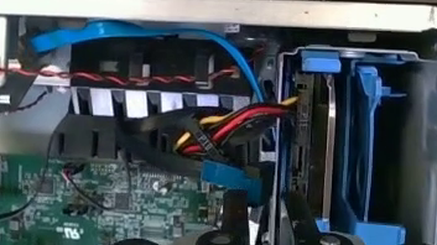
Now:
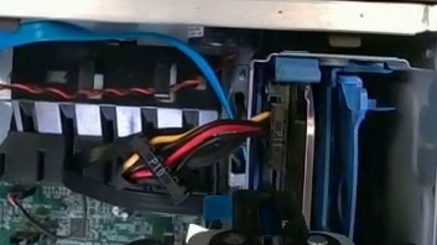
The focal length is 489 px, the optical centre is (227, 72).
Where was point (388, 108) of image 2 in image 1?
[400, 94]
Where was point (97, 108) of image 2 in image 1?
[144, 94]
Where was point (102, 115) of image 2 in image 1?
[148, 100]
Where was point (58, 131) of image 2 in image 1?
[110, 114]
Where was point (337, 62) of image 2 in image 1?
[355, 54]
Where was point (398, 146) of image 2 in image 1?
[410, 128]
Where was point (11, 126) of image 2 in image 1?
[69, 110]
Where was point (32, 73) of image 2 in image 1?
[88, 64]
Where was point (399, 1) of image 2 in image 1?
[408, 3]
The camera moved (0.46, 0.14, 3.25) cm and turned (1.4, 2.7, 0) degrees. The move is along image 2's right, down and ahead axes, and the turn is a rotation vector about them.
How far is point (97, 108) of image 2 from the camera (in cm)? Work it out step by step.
Same point in image 1: (144, 94)
Lens distortion: small
With the camera's turn undone = (144, 94) rotated by (-1.4, -2.7, 0) degrees = (120, 106)
Parallax in x = 120 - 97 = 23 px
Pixels from centre = 120 - 227 = -107 px
Depth = (focal length * move right - pixels from centre * move ahead) / parallax = (489 * 0.46 - (-107) * 3.25) / 23 = (224.94 - (-347.75)) / 23 = 572.69 / 23 = 24.9 cm
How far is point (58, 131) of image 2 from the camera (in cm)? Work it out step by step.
Same point in image 1: (110, 114)
Lens distortion: small
With the camera's turn undone = (110, 114) rotated by (-1.4, -2.7, 0) degrees = (85, 127)
Parallax in x = 85 - 58 = 27 px
Pixels from centre = 85 - 227 = -142 px
Depth = (focal length * move right - pixels from centre * move ahead) / parallax = (489 * 0.46 - (-142) * 3.25) / 27 = (224.94 - (-461.5)) / 27 = 686.44 / 27 = 25.4 cm
